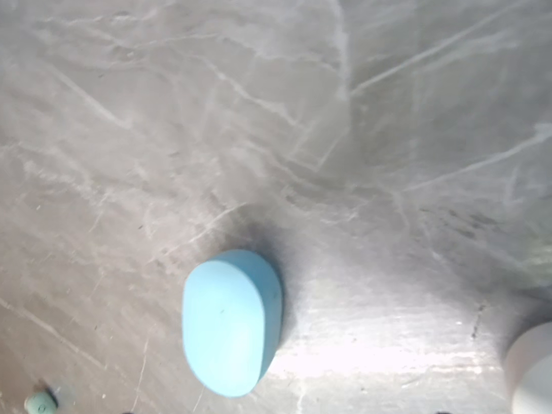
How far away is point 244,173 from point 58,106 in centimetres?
11.9

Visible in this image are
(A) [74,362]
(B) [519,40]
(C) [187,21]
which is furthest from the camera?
(A) [74,362]

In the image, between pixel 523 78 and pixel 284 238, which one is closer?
pixel 523 78

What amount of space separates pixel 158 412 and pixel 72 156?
5.90 inches

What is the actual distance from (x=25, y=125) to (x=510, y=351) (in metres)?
0.264

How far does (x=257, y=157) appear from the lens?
14.8 cm

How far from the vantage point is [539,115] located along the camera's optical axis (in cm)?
10.6

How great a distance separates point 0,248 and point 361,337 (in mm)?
253

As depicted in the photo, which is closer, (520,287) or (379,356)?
(520,287)

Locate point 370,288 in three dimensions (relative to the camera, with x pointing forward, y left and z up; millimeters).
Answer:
(135, -38, -31)

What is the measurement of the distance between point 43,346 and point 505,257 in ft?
0.941

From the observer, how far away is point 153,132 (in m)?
0.170

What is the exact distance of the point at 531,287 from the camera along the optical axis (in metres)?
0.112

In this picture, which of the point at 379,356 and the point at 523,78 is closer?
the point at 523,78

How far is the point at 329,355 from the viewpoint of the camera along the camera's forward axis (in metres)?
0.148

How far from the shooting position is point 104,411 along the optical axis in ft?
0.739

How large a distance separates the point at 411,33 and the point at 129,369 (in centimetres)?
22.1

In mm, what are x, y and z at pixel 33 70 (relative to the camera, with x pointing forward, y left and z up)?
(198, 134, 70)

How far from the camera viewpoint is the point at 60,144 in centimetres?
19.9

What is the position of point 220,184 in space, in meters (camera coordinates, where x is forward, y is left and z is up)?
(0.158, 0.025, 0.009)

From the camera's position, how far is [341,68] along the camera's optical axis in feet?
0.422

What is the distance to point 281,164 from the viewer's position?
144 millimetres

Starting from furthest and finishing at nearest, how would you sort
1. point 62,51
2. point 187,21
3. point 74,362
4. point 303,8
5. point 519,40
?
point 74,362, point 62,51, point 187,21, point 303,8, point 519,40
